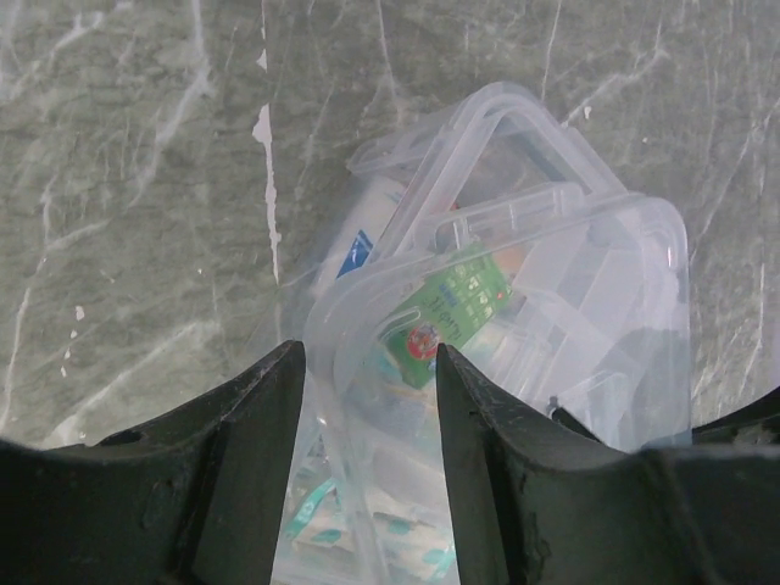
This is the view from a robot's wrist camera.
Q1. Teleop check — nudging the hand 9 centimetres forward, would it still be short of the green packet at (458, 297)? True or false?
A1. false

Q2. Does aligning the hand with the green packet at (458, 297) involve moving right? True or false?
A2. true

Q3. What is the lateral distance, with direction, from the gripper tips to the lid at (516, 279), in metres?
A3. 0.051 metres to the right

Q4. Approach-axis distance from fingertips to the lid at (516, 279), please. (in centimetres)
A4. 5.3 centimetres

